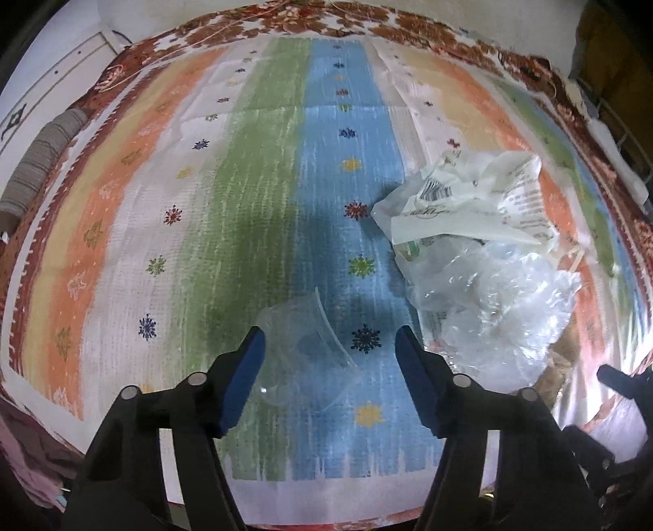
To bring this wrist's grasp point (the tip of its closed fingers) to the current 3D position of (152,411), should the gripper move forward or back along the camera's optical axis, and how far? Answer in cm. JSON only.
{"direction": "back", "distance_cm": 7.5}

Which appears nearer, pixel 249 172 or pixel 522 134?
pixel 249 172

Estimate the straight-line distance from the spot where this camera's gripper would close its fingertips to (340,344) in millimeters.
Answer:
56

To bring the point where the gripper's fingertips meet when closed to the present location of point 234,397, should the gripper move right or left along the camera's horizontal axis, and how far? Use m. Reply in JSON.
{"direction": "left", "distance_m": 0.032}

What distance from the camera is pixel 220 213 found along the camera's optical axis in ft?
0.729

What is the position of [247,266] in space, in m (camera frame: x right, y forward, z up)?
(-0.070, 0.202, 0.003)

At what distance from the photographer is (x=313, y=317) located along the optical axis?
189 mm

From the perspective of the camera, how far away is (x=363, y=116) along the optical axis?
291mm

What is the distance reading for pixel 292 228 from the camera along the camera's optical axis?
21.8cm

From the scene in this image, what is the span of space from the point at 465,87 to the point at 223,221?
569 millimetres

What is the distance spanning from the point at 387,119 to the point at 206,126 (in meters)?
0.252

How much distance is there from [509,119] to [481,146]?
228 mm

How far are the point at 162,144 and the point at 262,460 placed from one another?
393mm

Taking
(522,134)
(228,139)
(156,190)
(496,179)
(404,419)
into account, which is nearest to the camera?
(496,179)

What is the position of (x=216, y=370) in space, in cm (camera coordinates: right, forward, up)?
(-4.1, 7.8, -3.6)

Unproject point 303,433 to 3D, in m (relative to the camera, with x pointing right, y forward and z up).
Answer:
(-0.020, 0.153, -0.119)

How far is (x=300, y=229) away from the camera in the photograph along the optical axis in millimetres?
218

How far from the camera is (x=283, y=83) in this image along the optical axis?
0.326 m

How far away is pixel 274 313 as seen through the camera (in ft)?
0.619

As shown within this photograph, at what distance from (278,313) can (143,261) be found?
15.0cm

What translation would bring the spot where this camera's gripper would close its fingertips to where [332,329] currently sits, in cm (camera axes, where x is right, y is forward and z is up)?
(0.2, 5.6, -1.0)

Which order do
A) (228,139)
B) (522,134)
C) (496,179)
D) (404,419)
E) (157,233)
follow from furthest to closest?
1. (522,134)
2. (228,139)
3. (157,233)
4. (404,419)
5. (496,179)

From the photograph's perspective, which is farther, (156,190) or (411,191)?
(156,190)

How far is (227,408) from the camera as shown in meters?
0.065

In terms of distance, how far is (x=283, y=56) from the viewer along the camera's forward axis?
0.375 meters

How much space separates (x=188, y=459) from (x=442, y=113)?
0.454 metres

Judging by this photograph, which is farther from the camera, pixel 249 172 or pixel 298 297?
pixel 249 172
